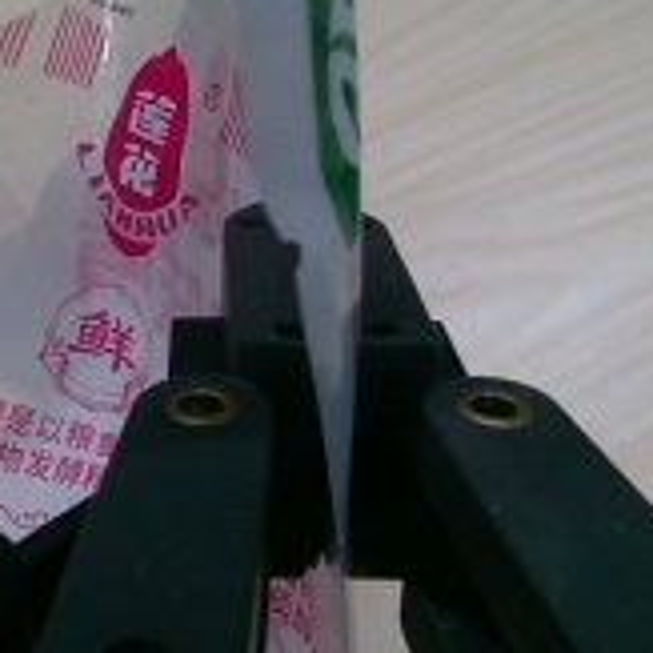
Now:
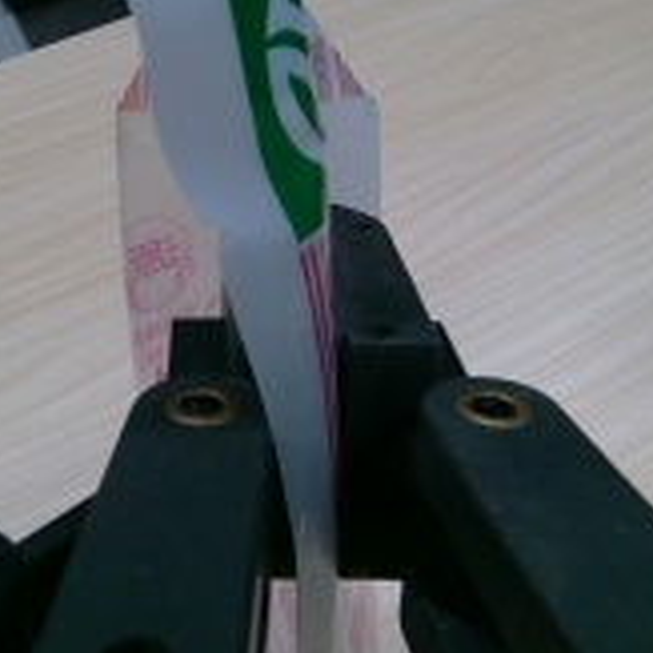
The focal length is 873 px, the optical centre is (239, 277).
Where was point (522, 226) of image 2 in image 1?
out of view
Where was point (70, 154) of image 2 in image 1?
out of view
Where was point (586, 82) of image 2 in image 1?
out of view
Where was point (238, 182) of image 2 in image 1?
moved
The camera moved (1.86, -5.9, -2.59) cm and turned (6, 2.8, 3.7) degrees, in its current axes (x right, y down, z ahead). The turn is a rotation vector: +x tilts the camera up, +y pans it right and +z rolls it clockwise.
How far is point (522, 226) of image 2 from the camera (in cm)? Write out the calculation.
Same point in image 1: out of view, so can't triangulate
Estimated depth ≈ 37.2 cm
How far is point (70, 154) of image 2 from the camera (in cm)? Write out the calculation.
Same point in image 1: out of view, so can't triangulate
Estimated depth ≈ 43.9 cm
